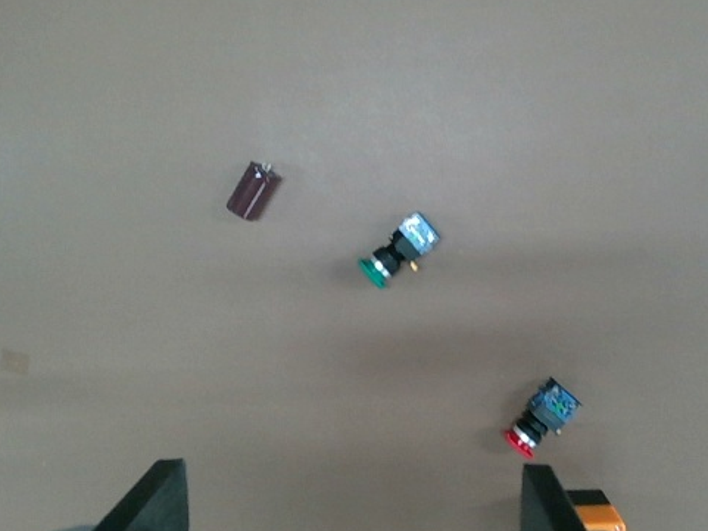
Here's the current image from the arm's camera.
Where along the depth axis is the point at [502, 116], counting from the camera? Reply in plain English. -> The point at [502, 116] sits 54.0 centimetres from the camera.
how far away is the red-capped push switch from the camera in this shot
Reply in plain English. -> The depth of the red-capped push switch is 55.0 centimetres.
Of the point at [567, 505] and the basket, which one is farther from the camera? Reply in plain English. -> This photo doesn't show any basket.
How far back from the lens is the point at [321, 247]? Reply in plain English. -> From where the picture was taken, the point at [321, 247] is about 57.5 centimetres away.
